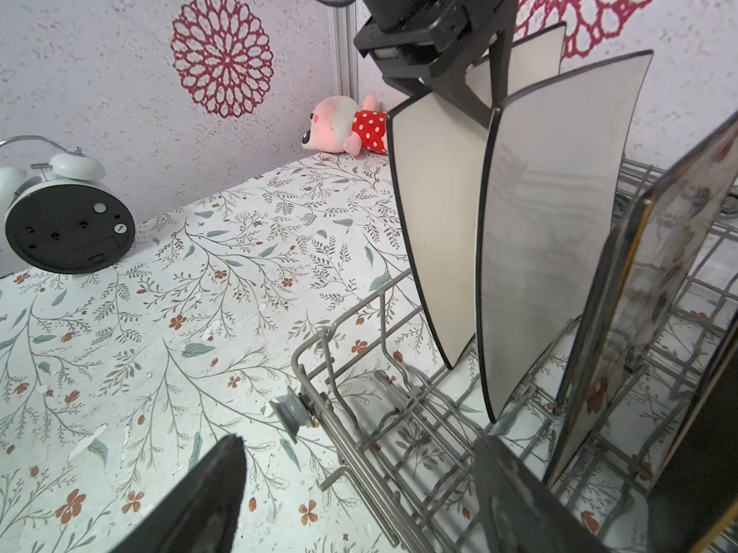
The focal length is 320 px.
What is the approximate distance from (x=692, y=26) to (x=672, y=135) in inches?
3.81

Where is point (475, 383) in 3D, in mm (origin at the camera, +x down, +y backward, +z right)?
(91, -301, 97)

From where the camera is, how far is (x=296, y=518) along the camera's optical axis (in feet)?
0.766

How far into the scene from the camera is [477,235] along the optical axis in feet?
0.594

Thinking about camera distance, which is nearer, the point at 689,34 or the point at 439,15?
the point at 439,15

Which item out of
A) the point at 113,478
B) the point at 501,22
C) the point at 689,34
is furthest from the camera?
the point at 689,34

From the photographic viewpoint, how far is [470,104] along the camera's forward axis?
0.207 meters

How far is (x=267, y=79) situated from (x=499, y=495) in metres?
0.683

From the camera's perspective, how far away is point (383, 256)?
1.392 feet

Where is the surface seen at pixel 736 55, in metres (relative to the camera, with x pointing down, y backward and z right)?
(-0.195, -0.309, 0.345)

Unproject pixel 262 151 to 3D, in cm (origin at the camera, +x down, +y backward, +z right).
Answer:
(-24.1, -65.3, -21.9)

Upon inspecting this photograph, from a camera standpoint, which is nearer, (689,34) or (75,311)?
(689,34)

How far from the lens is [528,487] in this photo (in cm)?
7.3

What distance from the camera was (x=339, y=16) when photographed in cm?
60.8

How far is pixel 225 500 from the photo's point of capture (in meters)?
0.082

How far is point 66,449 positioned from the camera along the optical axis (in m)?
0.267

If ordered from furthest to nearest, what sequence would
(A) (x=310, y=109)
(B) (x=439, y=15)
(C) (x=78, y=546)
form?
(A) (x=310, y=109), (C) (x=78, y=546), (B) (x=439, y=15)

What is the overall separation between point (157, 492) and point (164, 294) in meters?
0.215

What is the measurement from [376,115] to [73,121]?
0.466 metres

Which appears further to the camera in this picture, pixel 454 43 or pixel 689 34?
pixel 689 34

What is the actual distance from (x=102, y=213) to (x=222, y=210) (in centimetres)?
15.7

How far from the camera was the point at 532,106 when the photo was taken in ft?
0.553

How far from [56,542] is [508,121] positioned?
0.385 metres
